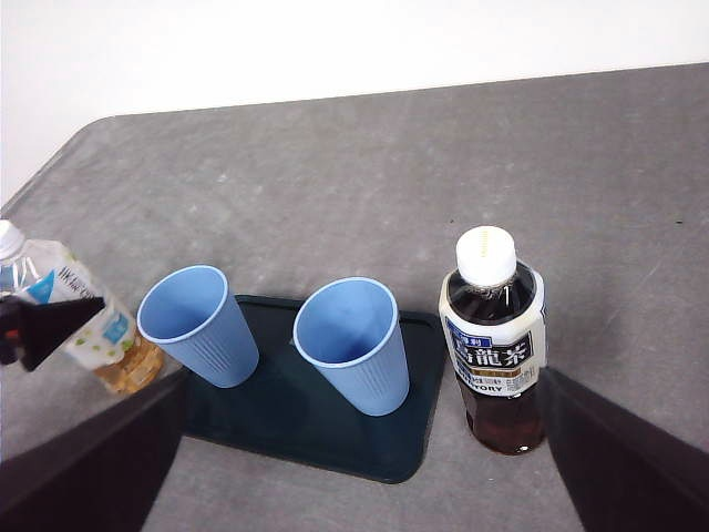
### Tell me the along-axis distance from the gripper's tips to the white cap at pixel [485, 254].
Roughly 14.2 centimeters

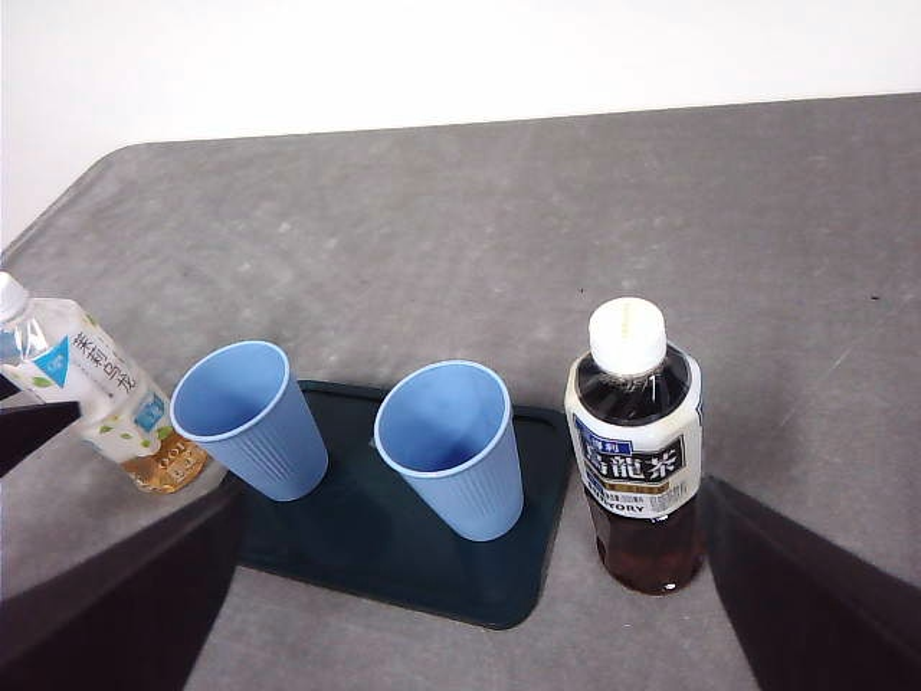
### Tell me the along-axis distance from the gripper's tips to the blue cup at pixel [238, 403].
Roughly 32.1 centimeters

